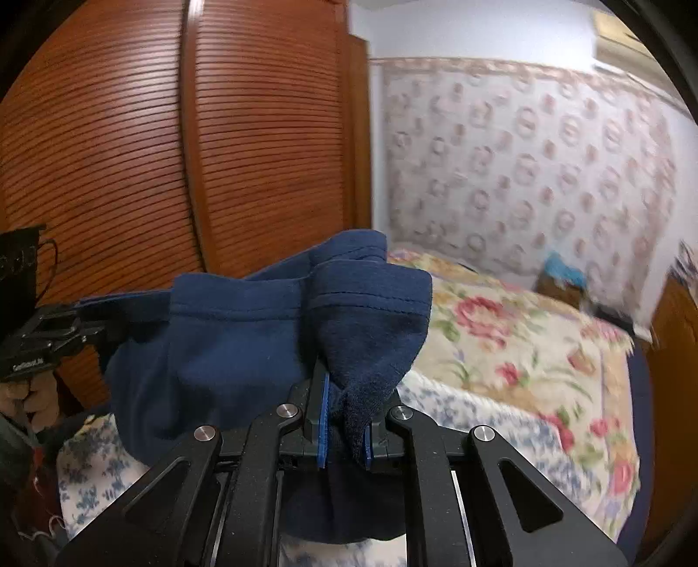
The distance from the camera to the spot at pixel 412,184 is 187 cm.
The z-distance from the camera to the spot at pixel 447,197 is 173 cm.
The distance from the camera to the spot at pixel 201,356 is 12 cm.
Along the optical axis, the spot at pixel 495,203 is offset behind the spot at pixel 552,158 by 40 cm.
Seen from the camera, the spot at pixel 235,374 lies at a depth of 11 cm.
The depth of the spot at pixel 129,322 is 16 cm.
The spot at pixel 129,322 and the spot at pixel 201,356 are 10 cm apart.
